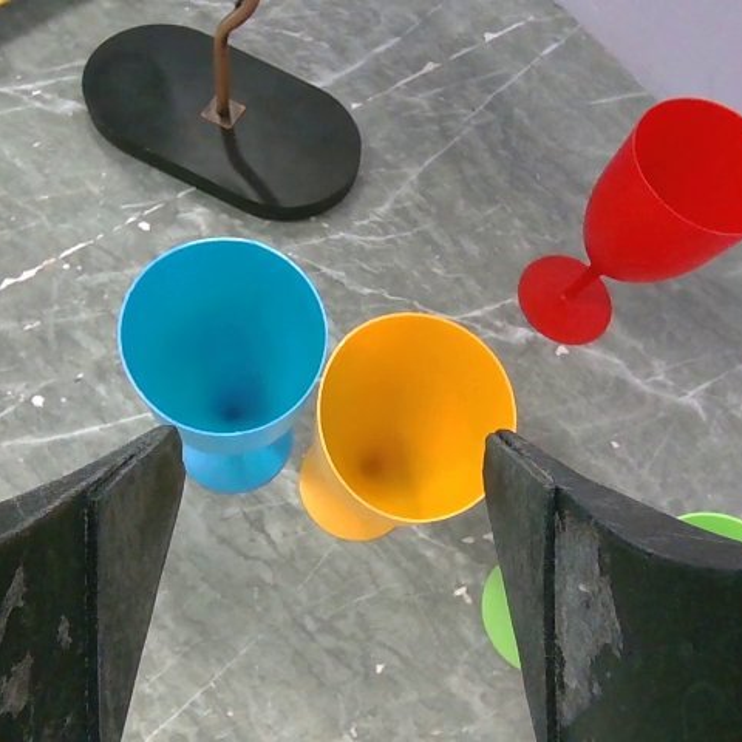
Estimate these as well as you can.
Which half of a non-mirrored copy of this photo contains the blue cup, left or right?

left

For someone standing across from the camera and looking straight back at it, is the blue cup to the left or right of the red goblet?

right

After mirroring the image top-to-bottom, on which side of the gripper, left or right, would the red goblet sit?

right

